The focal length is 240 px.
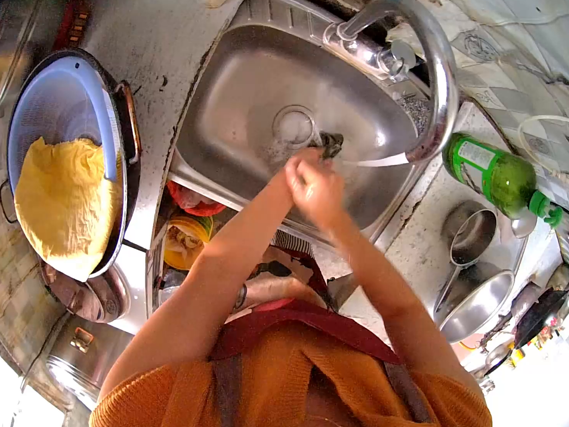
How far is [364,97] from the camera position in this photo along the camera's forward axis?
492mm

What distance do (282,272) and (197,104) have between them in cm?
44.4

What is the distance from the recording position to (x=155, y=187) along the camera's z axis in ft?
1.320

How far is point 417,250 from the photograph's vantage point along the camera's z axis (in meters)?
0.486

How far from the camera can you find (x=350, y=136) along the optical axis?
54.4cm

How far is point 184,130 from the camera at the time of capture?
0.515 m

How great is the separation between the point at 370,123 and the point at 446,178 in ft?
0.753

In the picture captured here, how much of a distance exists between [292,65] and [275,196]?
0.297 m

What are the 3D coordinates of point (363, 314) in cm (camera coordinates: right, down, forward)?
(20.6, 26.2, 55.5)

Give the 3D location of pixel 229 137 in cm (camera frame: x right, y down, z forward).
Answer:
(-13.2, -18.3, 54.3)

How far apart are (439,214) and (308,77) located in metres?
0.422

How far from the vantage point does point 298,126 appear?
0.543 m

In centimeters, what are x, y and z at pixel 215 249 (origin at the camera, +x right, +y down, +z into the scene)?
(-10.0, 5.1, 33.1)

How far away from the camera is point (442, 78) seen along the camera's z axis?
0.394 feet

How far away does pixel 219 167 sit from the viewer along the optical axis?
22.74 inches

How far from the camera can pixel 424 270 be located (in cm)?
51.9

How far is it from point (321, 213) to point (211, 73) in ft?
1.246
